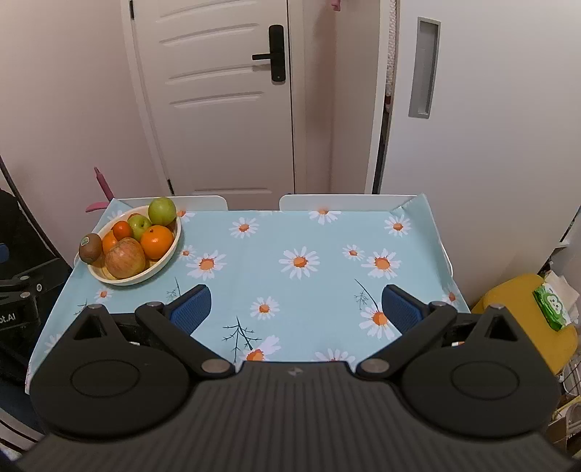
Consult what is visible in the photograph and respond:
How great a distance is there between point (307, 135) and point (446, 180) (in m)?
0.901

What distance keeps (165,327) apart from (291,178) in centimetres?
146.5

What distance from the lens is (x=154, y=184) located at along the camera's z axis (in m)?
1.476

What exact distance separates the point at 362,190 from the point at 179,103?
1.104 metres

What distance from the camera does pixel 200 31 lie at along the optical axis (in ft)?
3.212

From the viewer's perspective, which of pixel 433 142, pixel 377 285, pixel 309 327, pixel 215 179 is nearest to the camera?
pixel 309 327

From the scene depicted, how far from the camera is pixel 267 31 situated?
989mm

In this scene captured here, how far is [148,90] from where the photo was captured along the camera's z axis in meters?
1.159

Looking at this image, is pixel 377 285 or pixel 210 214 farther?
pixel 210 214

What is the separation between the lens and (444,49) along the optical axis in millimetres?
369

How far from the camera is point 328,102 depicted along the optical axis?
1.214 meters

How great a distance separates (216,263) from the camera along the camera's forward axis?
1.438 feet

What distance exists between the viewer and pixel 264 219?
1.700 ft

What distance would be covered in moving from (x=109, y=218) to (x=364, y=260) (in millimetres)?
519

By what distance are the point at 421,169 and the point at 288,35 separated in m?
0.906

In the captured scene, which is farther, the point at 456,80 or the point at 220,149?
the point at 220,149

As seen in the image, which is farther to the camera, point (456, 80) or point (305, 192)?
point (305, 192)

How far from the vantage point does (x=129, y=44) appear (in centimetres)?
96.0

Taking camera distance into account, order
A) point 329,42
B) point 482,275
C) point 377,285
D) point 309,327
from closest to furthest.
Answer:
point 309,327 < point 377,285 < point 482,275 < point 329,42

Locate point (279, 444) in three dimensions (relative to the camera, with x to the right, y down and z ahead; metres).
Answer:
(-0.002, 0.038, 0.035)

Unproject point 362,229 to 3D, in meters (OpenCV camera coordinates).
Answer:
(0.127, 0.012, 0.491)

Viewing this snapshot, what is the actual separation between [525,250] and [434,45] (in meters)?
0.798

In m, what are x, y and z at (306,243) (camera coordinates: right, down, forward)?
(0.022, 0.035, 0.469)
